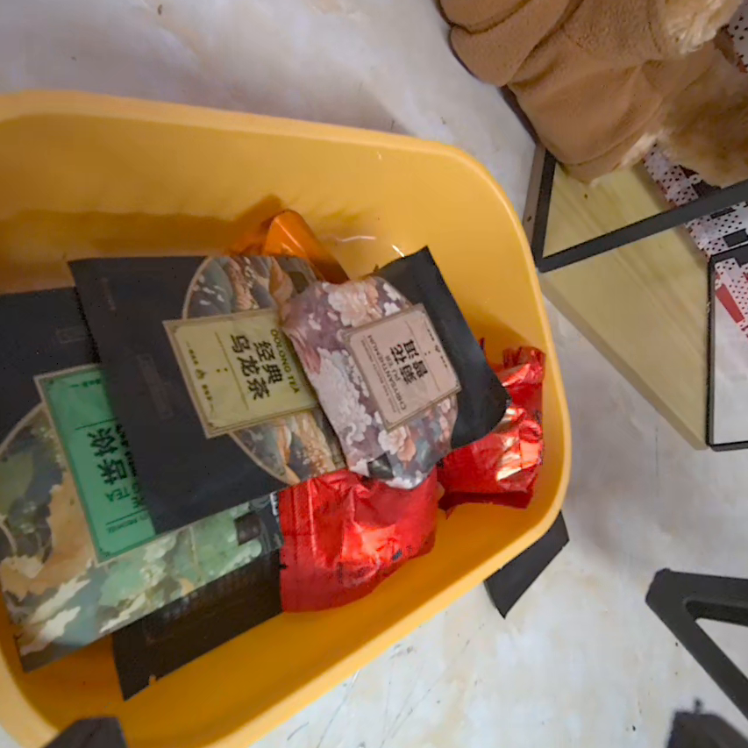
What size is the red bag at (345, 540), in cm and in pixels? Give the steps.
Actual span ≈ 5.9 cm
Edges: (283, 542), (433, 538)
Apparent span = √((433 − 283)² + (542 − 538)²) = 150 px
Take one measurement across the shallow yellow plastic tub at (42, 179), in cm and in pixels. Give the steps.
Actual span ≈ 16.5 cm
Edges: (150, 103), (308, 702)
Apparent span = √((308 − 150)² + (702 − 103)²) = 619 px
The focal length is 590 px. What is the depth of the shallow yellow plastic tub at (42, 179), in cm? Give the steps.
Depth = focal length × actual span / apparent span = 590 × 16.5 / 619 = 15.7 cm
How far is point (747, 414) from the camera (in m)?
0.675
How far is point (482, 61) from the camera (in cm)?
36.2
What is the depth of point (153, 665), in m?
0.185
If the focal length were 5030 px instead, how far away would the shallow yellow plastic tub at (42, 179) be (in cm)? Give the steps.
Depth = focal length × actual span / apparent span = 5030 × 16.5 / 619 = 134.1 cm
